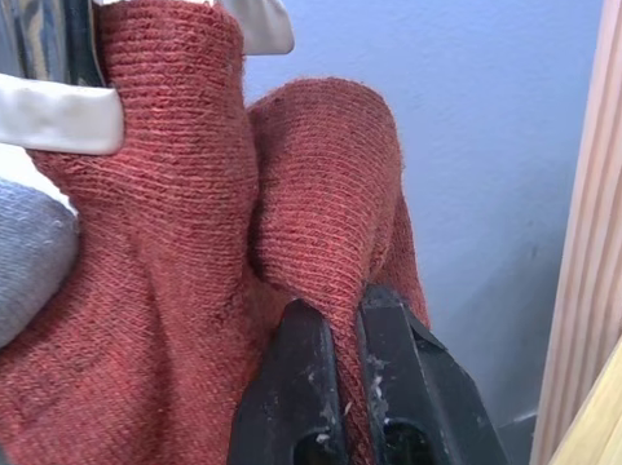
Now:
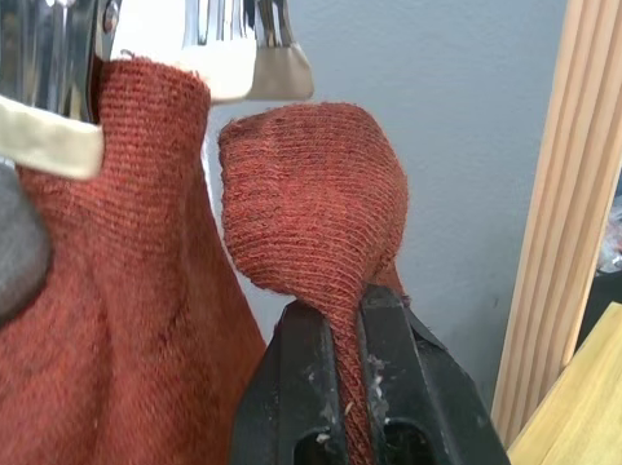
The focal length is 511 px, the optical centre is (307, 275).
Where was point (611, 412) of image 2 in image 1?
out of view
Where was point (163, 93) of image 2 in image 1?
moved
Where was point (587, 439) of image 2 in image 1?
out of view
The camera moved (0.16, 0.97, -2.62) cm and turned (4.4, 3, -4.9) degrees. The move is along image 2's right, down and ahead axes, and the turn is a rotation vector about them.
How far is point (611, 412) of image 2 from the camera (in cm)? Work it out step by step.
In image 1: out of view, so can't triangulate
Depth: about 32.0 cm
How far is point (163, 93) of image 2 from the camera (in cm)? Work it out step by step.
In image 1: it moved, so can't triangulate
Depth: about 9.1 cm
